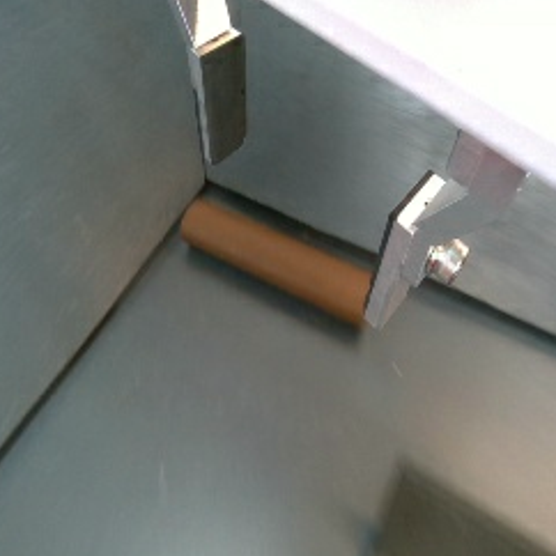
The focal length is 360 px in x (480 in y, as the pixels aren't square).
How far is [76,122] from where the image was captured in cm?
25.5

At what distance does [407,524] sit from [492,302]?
0.141 m

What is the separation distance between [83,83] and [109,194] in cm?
6.3

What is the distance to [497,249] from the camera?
25.0 cm

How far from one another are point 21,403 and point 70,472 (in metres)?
0.047

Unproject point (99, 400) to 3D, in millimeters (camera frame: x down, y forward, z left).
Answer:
(60, 230, 116)

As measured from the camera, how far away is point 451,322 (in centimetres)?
25.7

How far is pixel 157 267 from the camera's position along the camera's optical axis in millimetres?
286

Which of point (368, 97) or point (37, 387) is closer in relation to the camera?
point (37, 387)

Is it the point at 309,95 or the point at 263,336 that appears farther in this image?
the point at 309,95

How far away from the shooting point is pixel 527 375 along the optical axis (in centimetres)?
23.5

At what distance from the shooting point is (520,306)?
24.6 cm

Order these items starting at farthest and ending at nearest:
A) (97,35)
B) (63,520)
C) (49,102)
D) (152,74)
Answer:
(152,74) → (97,35) → (49,102) → (63,520)

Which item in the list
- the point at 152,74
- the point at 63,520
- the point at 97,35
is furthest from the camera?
the point at 152,74

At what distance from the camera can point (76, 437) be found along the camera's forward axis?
217mm

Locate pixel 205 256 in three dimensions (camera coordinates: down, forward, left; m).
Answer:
(-0.013, 0.292, 0.059)

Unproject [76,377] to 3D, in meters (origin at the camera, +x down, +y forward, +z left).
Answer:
(0.051, 0.238, 0.136)

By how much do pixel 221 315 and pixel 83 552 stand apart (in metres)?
0.133

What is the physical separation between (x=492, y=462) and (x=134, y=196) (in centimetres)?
27.9

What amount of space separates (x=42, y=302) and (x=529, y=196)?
1.075 ft

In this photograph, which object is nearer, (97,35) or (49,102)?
(49,102)

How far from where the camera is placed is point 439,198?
0.351 feet

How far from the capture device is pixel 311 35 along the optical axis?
295mm
